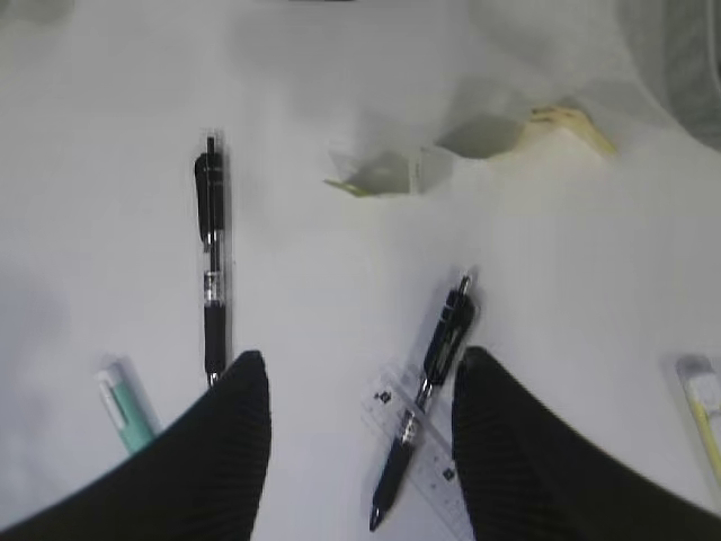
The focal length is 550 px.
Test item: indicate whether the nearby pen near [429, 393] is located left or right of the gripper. right
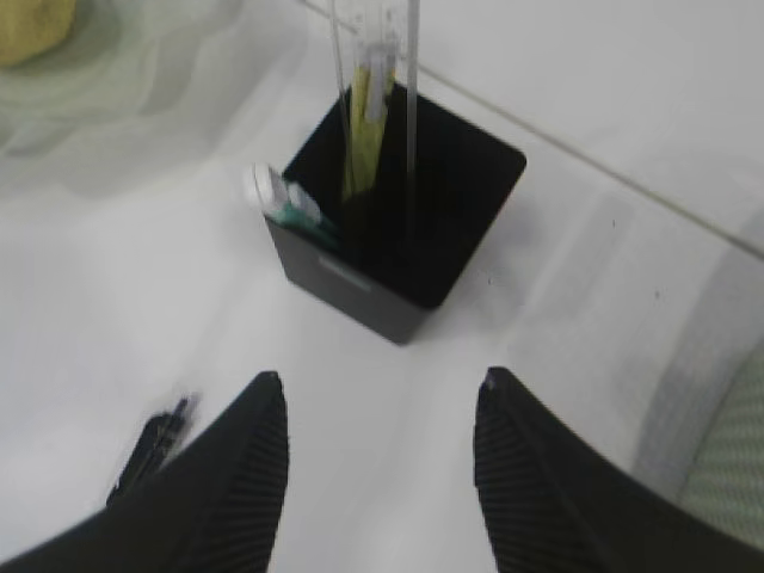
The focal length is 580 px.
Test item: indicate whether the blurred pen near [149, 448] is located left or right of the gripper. left
